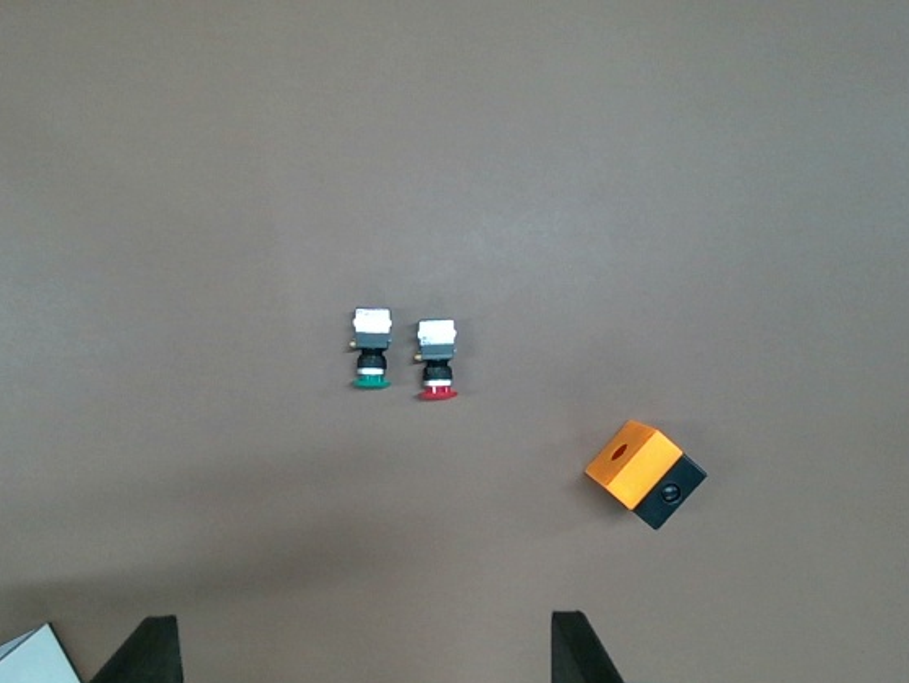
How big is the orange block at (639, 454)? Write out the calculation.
Actual span ≈ 7.0 cm
Edge pixels: (609, 489), (660, 432)
Span in the image = √((660 - 609)² + (489 - 432)²) = 76 px
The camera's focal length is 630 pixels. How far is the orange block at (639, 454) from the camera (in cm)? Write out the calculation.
Distance from the camera = focal length · actual span / span in the image = 630 · 7.0 / 76 = 58.0 cm
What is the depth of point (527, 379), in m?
0.65
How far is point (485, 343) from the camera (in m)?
0.64
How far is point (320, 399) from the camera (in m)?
0.65
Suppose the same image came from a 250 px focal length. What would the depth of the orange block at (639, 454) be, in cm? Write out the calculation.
Distance from the camera = focal length · actual span / span in the image = 250 · 7.0 / 76 = 23.0 cm
